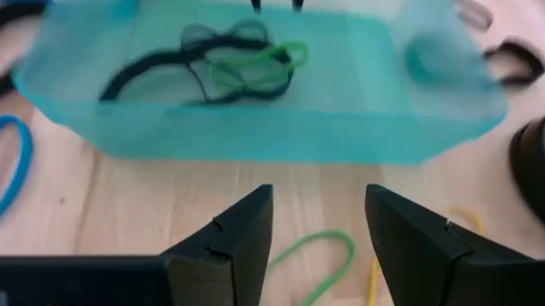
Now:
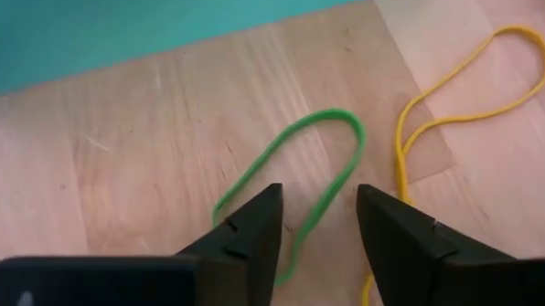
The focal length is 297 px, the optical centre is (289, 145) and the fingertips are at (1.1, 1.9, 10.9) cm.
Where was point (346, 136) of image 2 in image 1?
[343, 251]
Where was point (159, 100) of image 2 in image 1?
[234, 192]
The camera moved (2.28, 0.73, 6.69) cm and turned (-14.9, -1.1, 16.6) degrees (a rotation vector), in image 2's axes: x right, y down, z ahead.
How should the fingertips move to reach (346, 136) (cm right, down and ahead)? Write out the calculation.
In image 1: (343, 251)
Lens distortion: small
With the camera's turn undone = (343, 251) rotated by (14.9, 1.1, -16.6) degrees = (362, 152)
Disparity in x = 362 − 346 = 16 px
Pixels from centre = 362 − 289 = 73 px
Depth = (focal length × move right − pixels from centre × move ahead) / disparity = (297 × 2.28 − 73 × 6.69) / 16 = (677.16 − 488.37) / 16 = 188.79 / 16 = 11.8 cm
Right of the camera = (x − centre x) × depth / focal length = (346 − 289) × 11.8 / 297 = 2.3 cm
Down from the camera = (y − centre y) × depth / focal length = (136 − 145) × 11.8 / 297 = -0.4 cm
Offset = (right, down, depth) − fingertips = (2.3, -0.4, 11.8) − (1.1, 1.9, 10.9) = (1.2, -2.3, 0.9) cm
Between the fingers? no
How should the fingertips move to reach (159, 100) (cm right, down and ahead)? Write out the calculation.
In image 1: (234, 192)
Lens distortion: small
With the camera's turn undone = (234, 192) rotated by (14.9, 1.1, -16.6) degrees = (245, 128)
Disparity in x = 245 − 159 = 86 px
Pixels from centre = 245 − 289 = -44 px
Depth = (focal length × move right − pixels from centre × move ahead) / disparity = (297 × 2.28 − (-44) × 6.69) / 86 = (677.16 − (-294.36)) / 86 = 971.52 / 86 = 11.3 cm
Right of the camera = (x − centre x) × depth / focal length = (159 − 289) × 11.3 / 297 = -4.9 cm
Down from the camera = (y − centre y) × depth / focal length = (100 − 145) × 11.3 / 297 = -1.7 cm
Offset = (right, down, depth) − fingertips = (-4.9, -1.7, 11.3) − (1.1, 1.9, 10.9) = (-6.0, -3.6, 0.4) cm
Between the fingers? no
